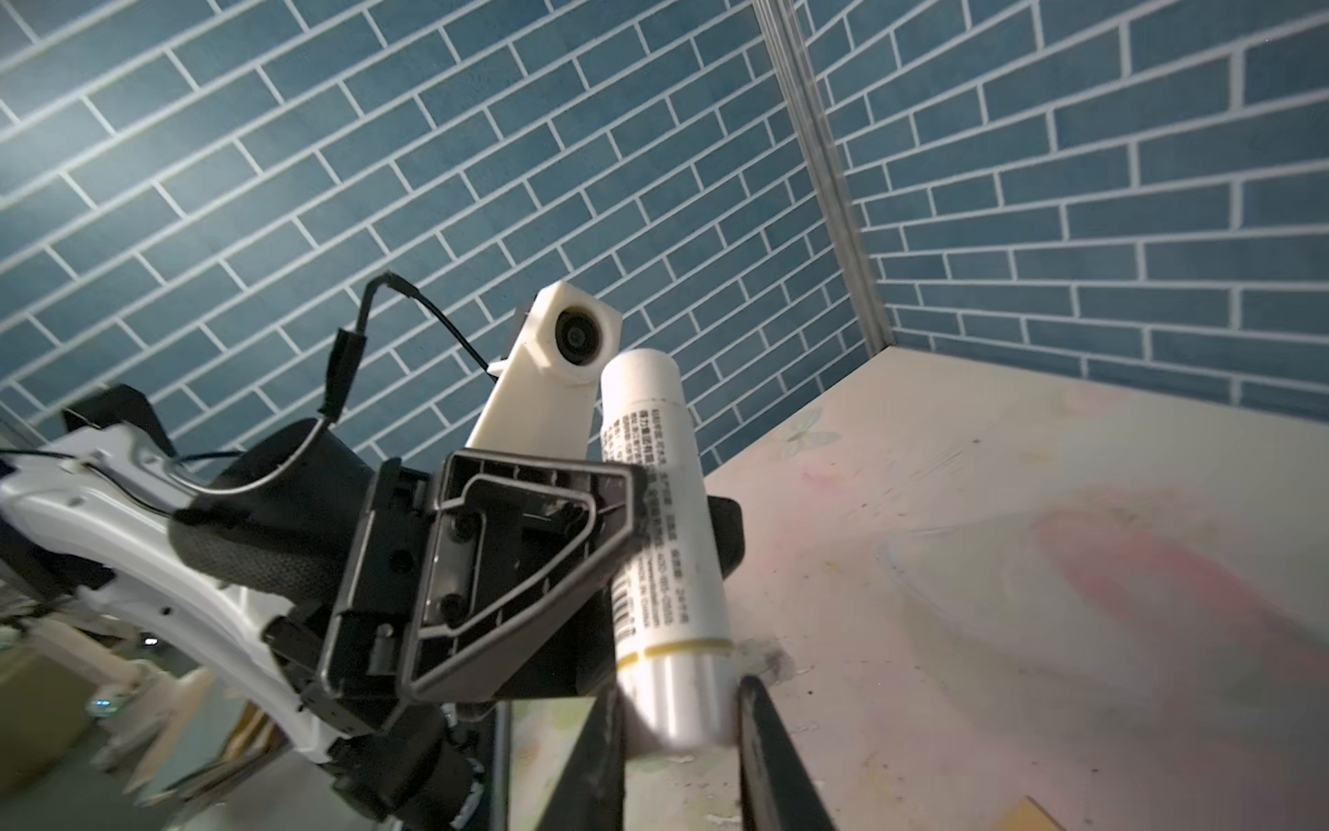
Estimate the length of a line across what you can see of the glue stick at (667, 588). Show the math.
Actual size ≈ 8.9 cm
Edges: (637, 349), (688, 752)
Size in the image = sqrt((688 - 637)^2 + (752 - 349)^2) = 406 px
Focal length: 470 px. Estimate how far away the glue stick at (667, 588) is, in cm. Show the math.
Distance = focal length * actual size / size in the image = 470 * 8.9 / 406 = 10.3 cm
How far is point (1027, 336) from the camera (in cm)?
57.0
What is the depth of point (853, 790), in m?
0.312
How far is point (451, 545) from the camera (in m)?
0.135
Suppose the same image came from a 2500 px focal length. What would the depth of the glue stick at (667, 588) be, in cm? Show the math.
Distance = focal length * actual size / size in the image = 2500 * 8.9 / 406 = 54.8 cm
